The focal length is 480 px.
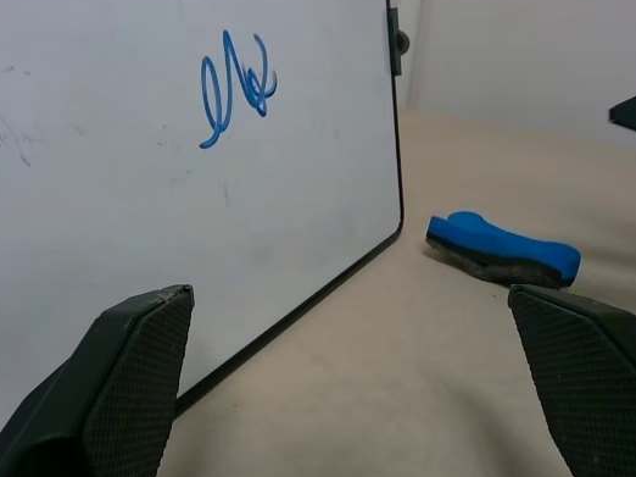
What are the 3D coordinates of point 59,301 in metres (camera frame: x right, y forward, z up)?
(-0.057, 0.103, -0.014)

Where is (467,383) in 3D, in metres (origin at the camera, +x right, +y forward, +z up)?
(0.051, 0.162, -0.049)

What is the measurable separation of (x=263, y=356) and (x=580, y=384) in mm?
114

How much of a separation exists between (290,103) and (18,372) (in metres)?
0.121

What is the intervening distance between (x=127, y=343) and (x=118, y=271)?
0.051 metres

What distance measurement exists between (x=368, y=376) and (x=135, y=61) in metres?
0.119

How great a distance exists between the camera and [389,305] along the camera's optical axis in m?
0.209

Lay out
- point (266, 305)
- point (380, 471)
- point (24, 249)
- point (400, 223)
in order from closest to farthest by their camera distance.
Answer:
point (24, 249)
point (380, 471)
point (266, 305)
point (400, 223)

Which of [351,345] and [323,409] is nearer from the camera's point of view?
[323,409]

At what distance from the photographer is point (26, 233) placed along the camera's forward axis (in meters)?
0.097

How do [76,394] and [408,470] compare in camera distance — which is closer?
[76,394]

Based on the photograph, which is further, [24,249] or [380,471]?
[380,471]

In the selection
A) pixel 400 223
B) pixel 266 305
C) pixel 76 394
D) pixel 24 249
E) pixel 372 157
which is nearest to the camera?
pixel 76 394

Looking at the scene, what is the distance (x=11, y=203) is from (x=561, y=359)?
10.8 cm

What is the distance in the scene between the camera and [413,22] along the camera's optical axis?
0.719 meters

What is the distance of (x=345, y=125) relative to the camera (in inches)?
8.27

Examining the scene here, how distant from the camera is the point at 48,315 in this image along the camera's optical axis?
101mm

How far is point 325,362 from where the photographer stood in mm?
169

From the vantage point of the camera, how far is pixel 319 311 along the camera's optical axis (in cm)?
20.1

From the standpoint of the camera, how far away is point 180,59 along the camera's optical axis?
130 millimetres

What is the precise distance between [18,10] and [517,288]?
0.116m

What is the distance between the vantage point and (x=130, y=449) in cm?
6.8

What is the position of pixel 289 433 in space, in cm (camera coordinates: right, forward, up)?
(-0.8, 13.7, -5.7)
